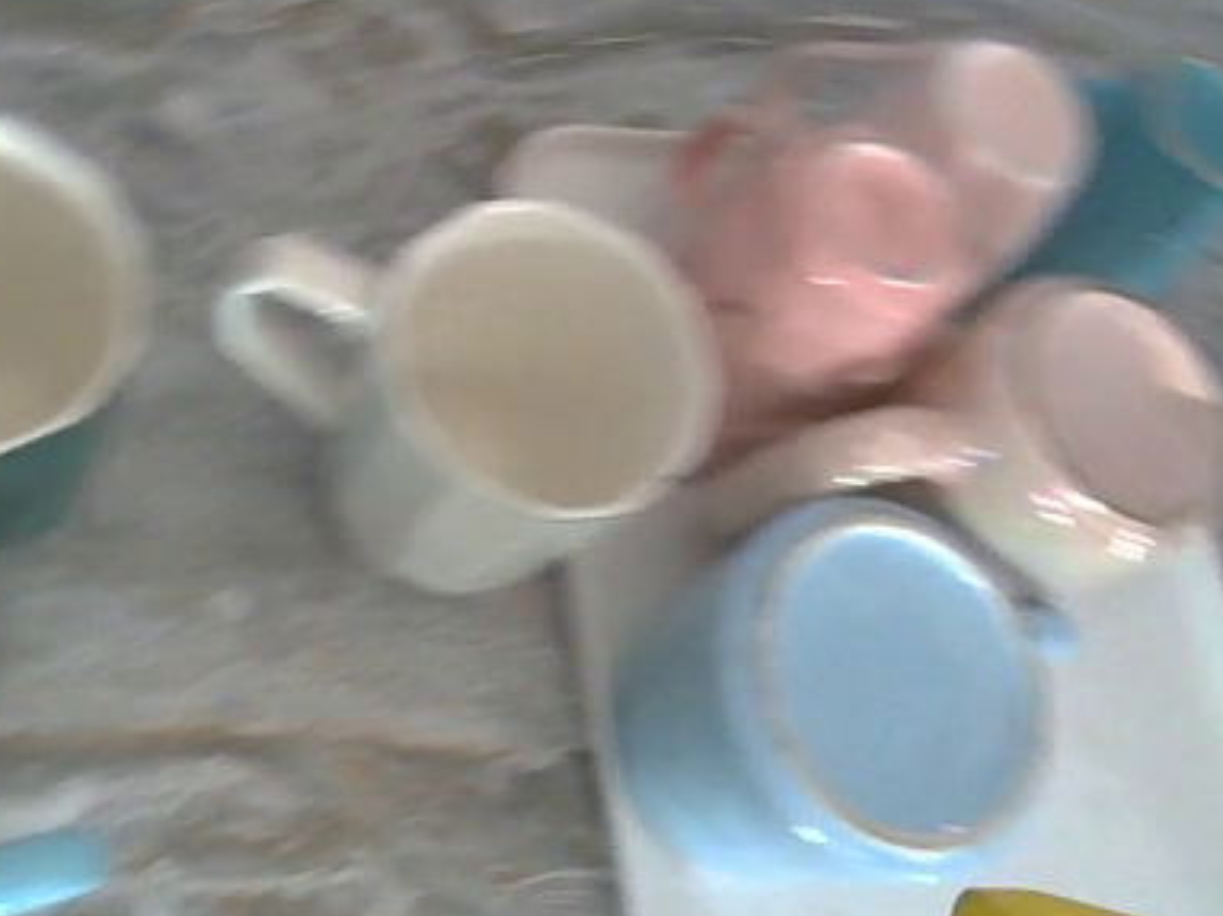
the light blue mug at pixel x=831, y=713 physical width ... 118 mm.
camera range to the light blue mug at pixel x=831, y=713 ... 320 mm.
